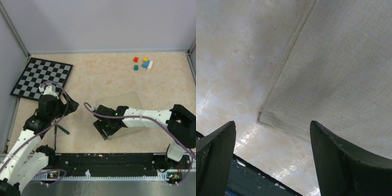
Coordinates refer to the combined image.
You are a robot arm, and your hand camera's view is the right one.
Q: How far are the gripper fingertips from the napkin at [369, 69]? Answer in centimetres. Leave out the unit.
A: 9.2
